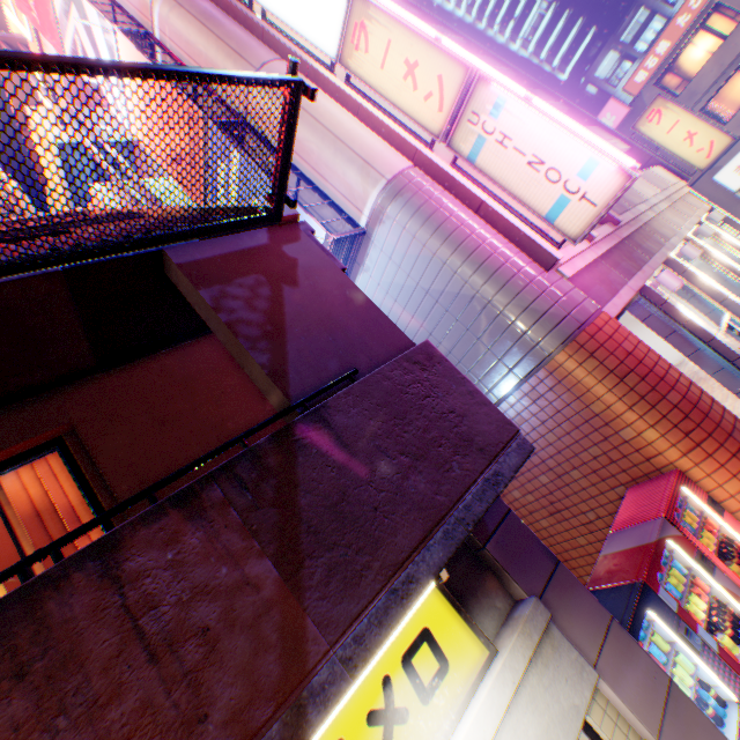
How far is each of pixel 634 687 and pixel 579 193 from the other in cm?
684

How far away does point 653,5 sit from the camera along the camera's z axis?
3872 cm

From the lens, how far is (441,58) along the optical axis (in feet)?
23.4

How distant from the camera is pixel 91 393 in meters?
3.33

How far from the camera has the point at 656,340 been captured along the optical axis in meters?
18.1

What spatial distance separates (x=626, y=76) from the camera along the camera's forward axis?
139 ft

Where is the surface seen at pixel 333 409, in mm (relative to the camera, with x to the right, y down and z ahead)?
(-243, 267, 2473)

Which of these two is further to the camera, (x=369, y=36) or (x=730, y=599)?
(x=369, y=36)

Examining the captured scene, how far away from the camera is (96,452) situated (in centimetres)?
306

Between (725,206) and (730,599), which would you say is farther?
(725,206)

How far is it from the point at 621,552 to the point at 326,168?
28.2 feet

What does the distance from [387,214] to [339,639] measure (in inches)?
283

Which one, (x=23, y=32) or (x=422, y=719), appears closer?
(x=422, y=719)

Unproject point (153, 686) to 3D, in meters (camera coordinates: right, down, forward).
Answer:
(-0.85, 1.24, 1.46)

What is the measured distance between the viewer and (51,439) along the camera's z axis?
3.13 meters

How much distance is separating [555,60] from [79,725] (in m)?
64.4

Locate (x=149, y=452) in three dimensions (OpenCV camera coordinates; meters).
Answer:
(-1.90, 0.71, 3.20)

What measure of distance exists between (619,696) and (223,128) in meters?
11.8

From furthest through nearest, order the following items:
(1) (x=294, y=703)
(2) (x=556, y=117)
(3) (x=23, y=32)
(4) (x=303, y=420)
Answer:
1. (3) (x=23, y=32)
2. (2) (x=556, y=117)
3. (4) (x=303, y=420)
4. (1) (x=294, y=703)

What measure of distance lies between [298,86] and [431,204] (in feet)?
15.7

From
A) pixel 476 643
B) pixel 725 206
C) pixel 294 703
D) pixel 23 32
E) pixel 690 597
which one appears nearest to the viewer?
pixel 294 703

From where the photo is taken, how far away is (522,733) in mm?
2504

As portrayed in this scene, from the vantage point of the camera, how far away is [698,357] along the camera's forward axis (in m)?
7.87
